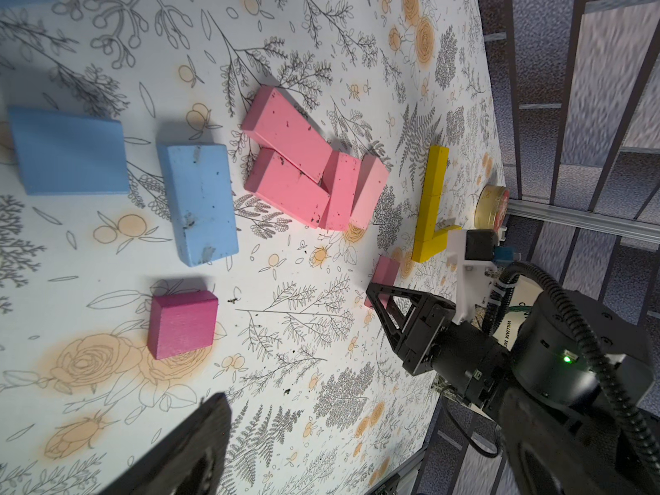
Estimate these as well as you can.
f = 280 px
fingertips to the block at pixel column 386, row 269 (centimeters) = 24.0
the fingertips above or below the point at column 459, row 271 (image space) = below
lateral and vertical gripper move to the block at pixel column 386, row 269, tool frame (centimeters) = right 2.9, down 8.6
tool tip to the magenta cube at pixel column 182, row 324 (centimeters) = 11.8
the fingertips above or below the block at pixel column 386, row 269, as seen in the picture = below
